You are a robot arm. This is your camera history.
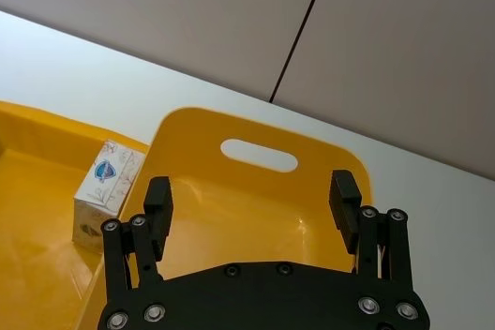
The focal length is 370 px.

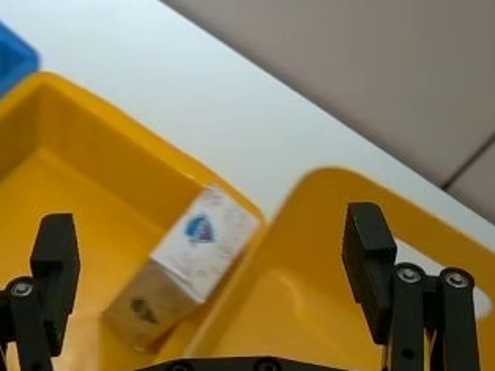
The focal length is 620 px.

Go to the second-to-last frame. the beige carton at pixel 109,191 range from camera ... 27.9 centimetres
